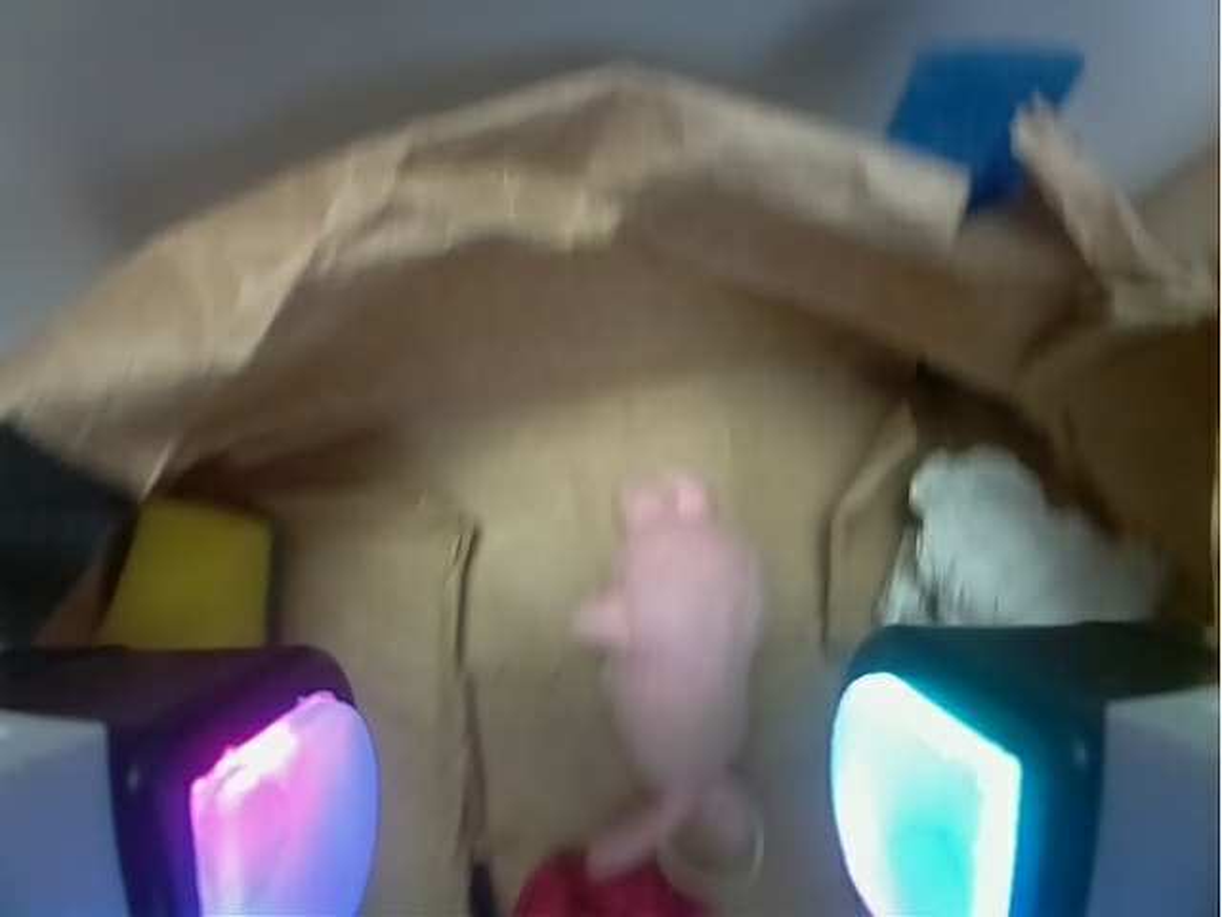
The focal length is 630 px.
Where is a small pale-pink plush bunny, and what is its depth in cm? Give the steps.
Location: (676, 625)
Edges: (662, 477), (681, 826)
Apparent size = sqrt((681 - 662)^2 + (826 - 477)^2) = 350 px
Real size: about 8.4 cm
Distance = focal length * real size / apparent size = 630 * 8.4 / 350 = 15.1 cm
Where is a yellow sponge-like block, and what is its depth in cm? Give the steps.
Location: (193, 587)
Edges: (122, 569), (268, 590)
Apparent size = sqrt((268 - 122)^2 + (590 - 569)^2) = 148 px
Real size: about 3.4 cm
Distance = focal length * real size / apparent size = 630 * 3.4 / 148 = 14.5 cm
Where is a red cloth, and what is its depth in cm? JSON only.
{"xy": [558, 889], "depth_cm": 14.4}
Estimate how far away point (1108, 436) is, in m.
0.12
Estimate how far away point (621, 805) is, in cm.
16.8
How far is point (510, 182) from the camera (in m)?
0.10
